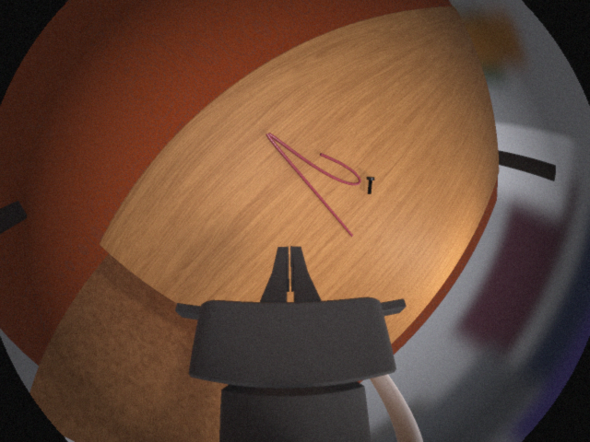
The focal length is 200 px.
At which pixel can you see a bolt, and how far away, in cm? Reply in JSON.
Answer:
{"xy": [370, 183], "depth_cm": 33.3}

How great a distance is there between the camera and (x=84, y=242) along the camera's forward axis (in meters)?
0.711

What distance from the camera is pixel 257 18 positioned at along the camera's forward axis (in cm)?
69.6

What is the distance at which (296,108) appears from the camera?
0.252 metres

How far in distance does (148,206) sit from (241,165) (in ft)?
0.470

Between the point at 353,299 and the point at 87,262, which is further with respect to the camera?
the point at 87,262

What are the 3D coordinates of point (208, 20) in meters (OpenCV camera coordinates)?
(-0.480, -1.117, 0.606)

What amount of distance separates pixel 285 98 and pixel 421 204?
41.3 cm

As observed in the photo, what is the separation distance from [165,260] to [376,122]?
1.392 ft

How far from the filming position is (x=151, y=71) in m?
0.616

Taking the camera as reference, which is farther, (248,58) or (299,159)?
(248,58)

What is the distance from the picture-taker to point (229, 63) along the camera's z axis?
767mm

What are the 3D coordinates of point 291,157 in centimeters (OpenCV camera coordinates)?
(-0.5, -9.3, 27.5)

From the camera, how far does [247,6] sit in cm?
63.7

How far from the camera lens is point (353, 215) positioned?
0.353 m

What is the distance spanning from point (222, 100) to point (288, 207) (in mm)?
183

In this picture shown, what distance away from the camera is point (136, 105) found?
655 millimetres

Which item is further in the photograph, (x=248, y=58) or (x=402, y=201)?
(x=248, y=58)
